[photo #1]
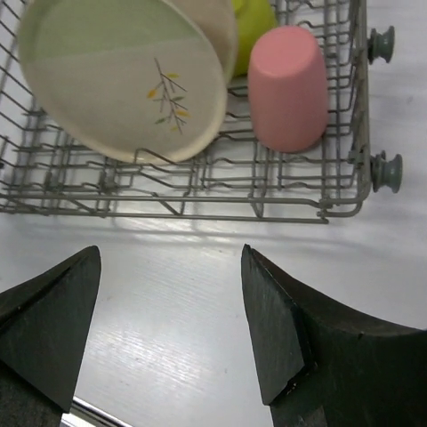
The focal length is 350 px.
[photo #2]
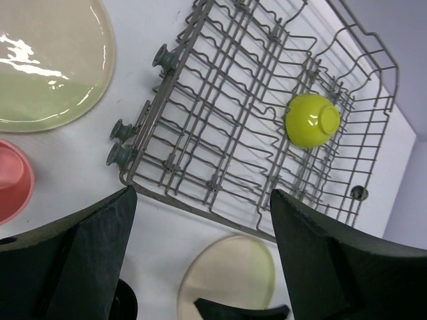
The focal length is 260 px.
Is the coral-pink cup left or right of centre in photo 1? Right.
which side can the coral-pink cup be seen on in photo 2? Left.
